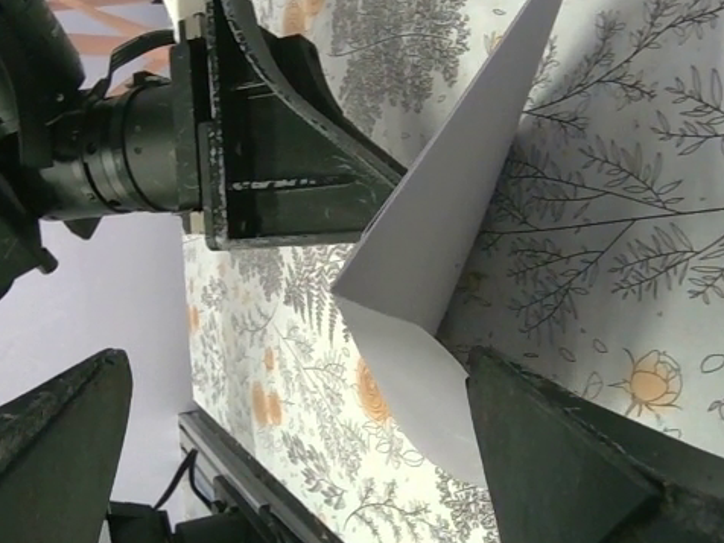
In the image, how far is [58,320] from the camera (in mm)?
792

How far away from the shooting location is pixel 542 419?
10.6 cm

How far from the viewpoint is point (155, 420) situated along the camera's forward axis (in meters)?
0.866

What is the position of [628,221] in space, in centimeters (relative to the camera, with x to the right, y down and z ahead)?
(8.2, -1.6, 21.3)

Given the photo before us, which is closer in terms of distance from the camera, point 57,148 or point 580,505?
point 580,505

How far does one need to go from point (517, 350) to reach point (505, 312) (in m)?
0.016

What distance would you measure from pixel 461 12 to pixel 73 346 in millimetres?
695

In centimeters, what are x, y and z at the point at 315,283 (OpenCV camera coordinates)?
(-3.1, 0.8, 43.1)

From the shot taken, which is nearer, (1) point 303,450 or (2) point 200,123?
(2) point 200,123

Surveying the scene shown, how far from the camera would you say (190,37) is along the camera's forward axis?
258 millimetres

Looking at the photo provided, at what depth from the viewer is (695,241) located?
0.636ft

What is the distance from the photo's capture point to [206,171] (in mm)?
248

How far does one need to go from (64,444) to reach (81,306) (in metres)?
0.766

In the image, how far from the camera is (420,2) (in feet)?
0.998

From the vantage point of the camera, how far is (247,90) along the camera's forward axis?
0.252 meters

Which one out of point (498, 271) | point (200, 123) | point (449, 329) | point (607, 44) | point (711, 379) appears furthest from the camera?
point (449, 329)

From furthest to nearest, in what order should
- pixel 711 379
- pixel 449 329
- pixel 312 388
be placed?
pixel 312 388 → pixel 449 329 → pixel 711 379

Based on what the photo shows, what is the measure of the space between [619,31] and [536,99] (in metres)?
0.039

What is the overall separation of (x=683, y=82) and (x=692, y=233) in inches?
1.67

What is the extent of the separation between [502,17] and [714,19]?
8.8 cm

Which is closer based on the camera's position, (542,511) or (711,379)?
(542,511)

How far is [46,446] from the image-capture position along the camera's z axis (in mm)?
96

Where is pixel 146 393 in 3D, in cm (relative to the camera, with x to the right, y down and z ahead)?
(-28.9, 16.3, 85.6)
